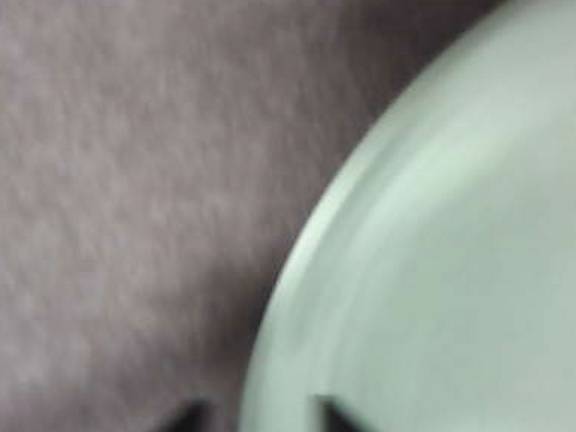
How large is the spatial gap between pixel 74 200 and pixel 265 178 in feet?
0.121

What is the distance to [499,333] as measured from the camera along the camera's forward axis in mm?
146

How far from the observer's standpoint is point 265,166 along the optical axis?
135 mm

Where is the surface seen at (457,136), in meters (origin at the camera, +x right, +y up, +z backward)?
(0.031, 0.014, -0.127)

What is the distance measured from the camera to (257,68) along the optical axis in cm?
13.1

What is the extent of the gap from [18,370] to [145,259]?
0.113 feet

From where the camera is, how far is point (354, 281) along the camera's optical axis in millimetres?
129

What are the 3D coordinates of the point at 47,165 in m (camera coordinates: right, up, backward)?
(-0.045, 0.009, -0.128)

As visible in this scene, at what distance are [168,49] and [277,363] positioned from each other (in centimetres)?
6.1

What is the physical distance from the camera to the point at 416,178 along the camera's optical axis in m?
0.127

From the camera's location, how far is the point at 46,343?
0.442 feet

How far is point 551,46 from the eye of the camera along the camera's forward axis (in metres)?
0.124

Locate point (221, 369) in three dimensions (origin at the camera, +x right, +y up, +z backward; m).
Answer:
(-0.014, -0.033, -0.143)

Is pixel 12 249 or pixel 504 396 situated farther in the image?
pixel 504 396

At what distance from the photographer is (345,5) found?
5.16 inches

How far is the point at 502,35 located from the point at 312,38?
0.034 m

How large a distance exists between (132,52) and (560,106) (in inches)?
3.16

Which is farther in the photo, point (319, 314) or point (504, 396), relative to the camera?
point (504, 396)

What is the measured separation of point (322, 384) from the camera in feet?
0.437

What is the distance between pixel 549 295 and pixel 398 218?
0.042 metres
